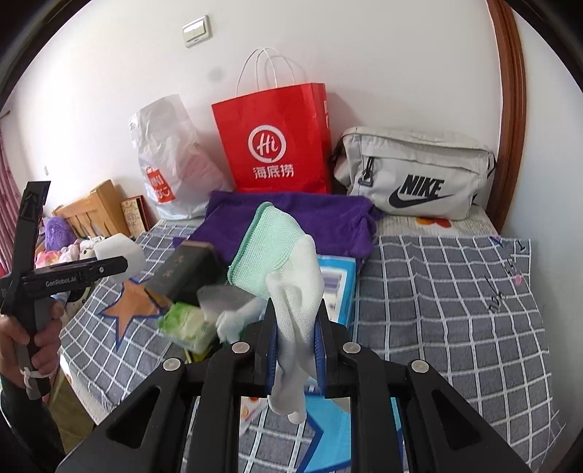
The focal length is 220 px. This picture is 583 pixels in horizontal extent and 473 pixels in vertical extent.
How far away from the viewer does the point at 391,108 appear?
422 millimetres

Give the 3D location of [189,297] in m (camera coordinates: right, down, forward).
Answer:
(-0.162, 0.076, 0.308)

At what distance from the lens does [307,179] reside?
470 mm

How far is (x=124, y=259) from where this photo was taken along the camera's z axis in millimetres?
194

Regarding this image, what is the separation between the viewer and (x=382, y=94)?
40.7cm

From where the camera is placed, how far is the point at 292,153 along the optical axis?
43.9 centimetres

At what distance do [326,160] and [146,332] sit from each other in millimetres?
486

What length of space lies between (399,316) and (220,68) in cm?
67.8

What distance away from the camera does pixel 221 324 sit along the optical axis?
0.704ft

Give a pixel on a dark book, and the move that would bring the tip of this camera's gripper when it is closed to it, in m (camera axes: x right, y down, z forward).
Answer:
(186,269), offset (-0.169, -0.003, 0.183)

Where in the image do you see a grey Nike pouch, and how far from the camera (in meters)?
(415, 174), 0.378 meters

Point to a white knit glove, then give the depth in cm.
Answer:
(295, 291), 10.8 cm

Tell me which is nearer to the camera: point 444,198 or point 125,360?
point 125,360

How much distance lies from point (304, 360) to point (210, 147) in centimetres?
66.0

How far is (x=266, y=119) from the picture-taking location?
40.1cm

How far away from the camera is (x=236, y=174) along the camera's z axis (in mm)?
514

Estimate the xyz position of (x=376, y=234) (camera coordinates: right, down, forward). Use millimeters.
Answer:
(153, -24, 407)

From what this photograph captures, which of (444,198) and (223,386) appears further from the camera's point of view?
(444,198)

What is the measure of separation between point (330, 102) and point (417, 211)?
0.32 m

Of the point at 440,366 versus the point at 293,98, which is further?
the point at 293,98
